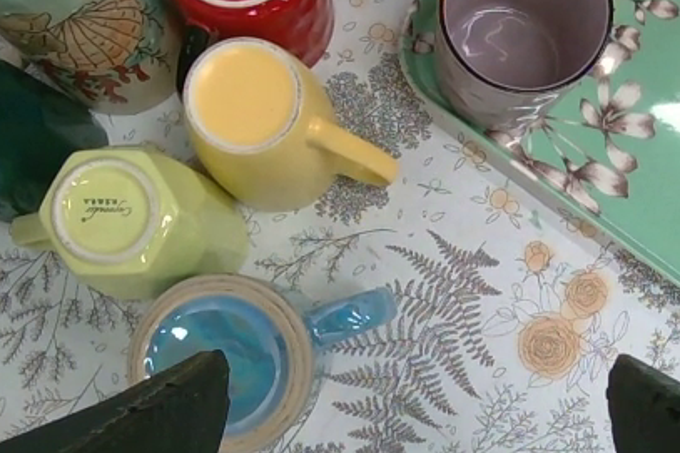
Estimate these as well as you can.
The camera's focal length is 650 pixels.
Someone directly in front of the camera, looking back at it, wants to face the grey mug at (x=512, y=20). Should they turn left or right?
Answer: Left.
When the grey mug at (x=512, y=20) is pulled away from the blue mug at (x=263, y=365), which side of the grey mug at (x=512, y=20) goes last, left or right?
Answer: Left.
